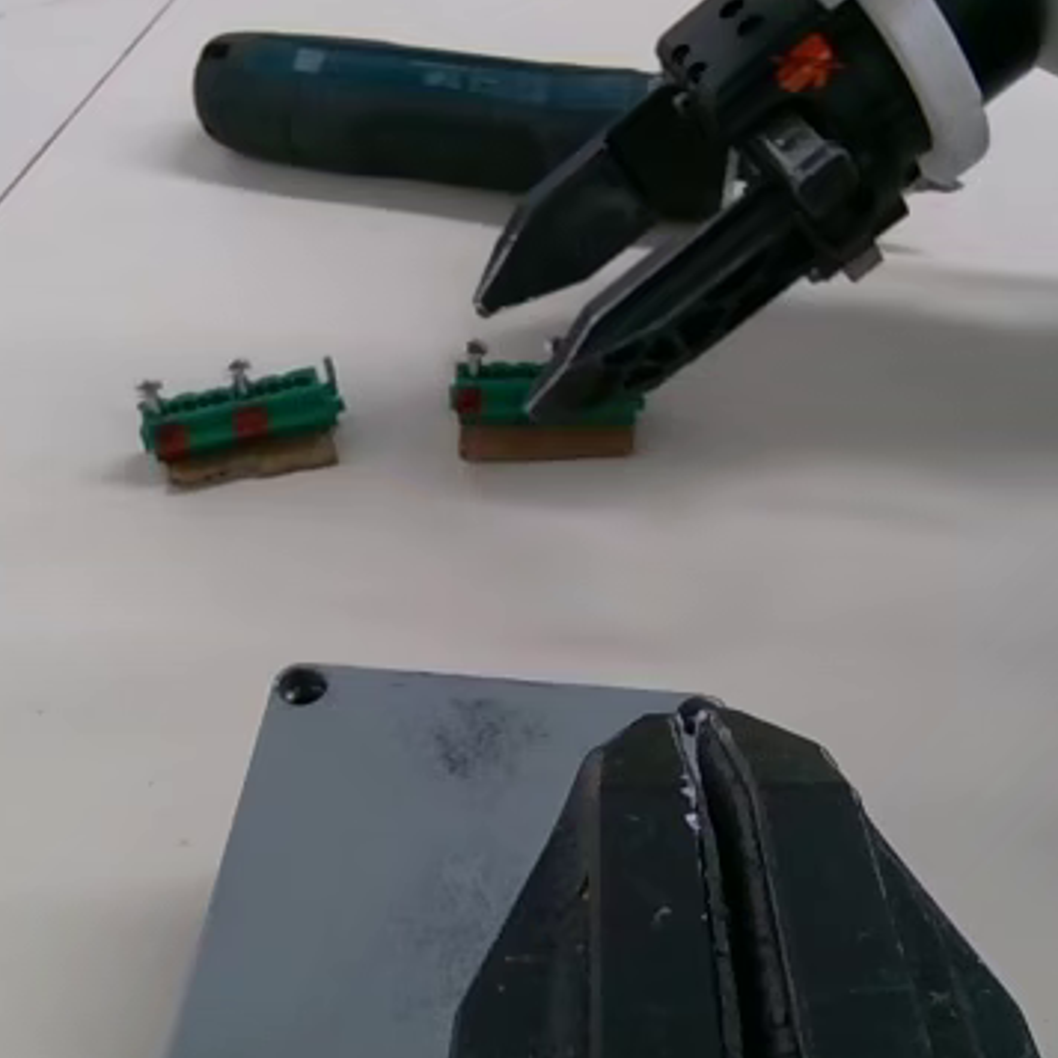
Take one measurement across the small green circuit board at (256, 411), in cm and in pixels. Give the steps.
Real span: about 4.8 cm
Endpoints: (139, 427), (339, 400)
Span in the image = sqrt((339 - 139)^2 + (427 - 400)^2) = 202 px
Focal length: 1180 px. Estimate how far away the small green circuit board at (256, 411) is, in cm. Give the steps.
Distance from the camera = focal length * real span / span in the image = 1180 * 4.8 / 202 = 28.0 cm
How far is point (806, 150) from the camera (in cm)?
25.6
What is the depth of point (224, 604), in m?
0.268
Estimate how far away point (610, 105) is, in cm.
34.7
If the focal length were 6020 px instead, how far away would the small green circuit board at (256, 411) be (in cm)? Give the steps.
Distance from the camera = focal length * real span / span in the image = 6020 * 4.8 / 202 = 143.0 cm
